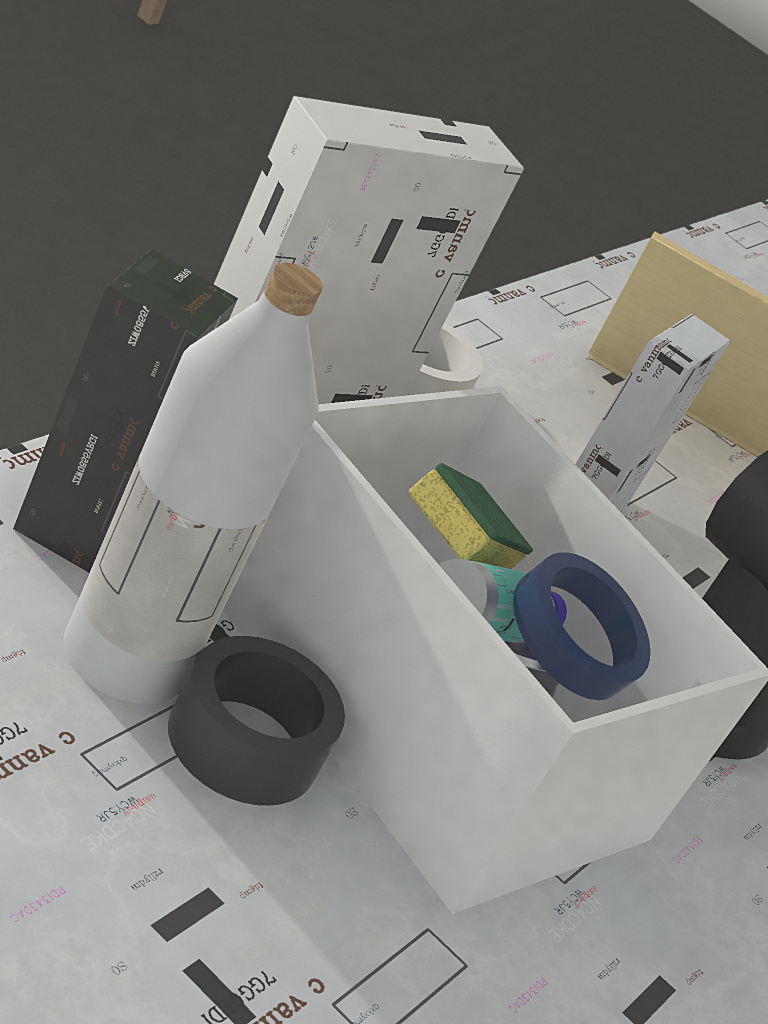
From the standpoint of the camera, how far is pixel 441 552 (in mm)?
1413

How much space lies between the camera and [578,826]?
1.192 m

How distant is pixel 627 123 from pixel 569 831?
3.883 metres

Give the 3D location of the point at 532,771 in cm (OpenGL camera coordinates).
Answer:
(8.9, -15.5, -110.1)

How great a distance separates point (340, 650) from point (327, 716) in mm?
50

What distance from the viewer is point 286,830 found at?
116.4cm

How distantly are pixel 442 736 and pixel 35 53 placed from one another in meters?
2.905

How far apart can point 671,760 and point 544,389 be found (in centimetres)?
60.6

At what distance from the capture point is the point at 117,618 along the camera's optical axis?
116.0 cm

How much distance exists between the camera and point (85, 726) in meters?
1.162

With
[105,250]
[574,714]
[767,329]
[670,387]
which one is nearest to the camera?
[574,714]

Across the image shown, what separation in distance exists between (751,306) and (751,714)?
1.378 ft

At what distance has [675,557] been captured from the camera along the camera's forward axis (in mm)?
1610

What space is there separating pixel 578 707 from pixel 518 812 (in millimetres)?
227

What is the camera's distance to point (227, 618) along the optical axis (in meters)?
1.299

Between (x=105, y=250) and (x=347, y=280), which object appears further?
(x=105, y=250)

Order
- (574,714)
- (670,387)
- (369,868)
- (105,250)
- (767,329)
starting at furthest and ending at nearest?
(105,250), (767,329), (670,387), (574,714), (369,868)

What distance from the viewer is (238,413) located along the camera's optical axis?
3.491ft

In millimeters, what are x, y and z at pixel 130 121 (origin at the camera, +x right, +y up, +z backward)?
(-508, 783, -3690)

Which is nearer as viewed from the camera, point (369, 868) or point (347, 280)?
point (369, 868)

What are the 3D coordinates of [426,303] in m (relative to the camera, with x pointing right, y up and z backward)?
(0.034, 0.165, -1.456)

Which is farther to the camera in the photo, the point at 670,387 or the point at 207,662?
the point at 670,387

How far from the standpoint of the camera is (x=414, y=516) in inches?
55.13
